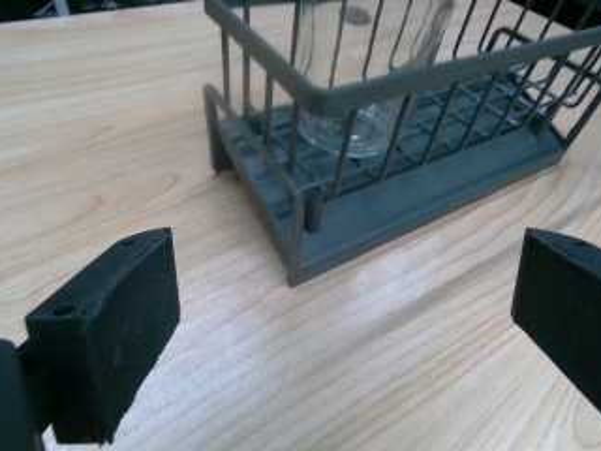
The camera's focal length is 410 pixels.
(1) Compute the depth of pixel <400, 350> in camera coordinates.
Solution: It's 7.3 inches away.
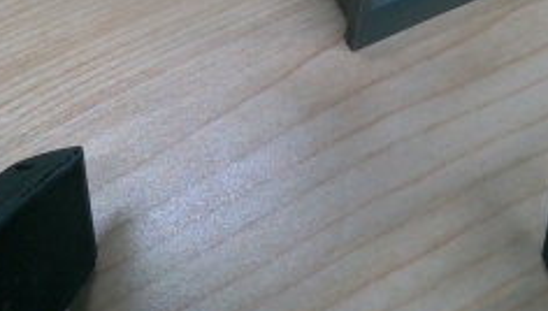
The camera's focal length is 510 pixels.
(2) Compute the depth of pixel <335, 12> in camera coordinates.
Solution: It's 4.9 inches away.
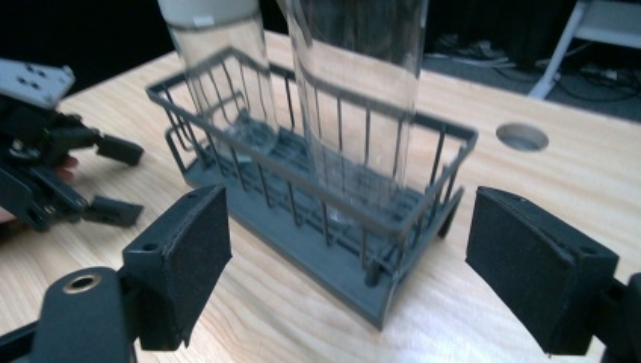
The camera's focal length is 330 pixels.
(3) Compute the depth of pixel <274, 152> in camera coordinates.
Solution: It's 11.4 inches away.
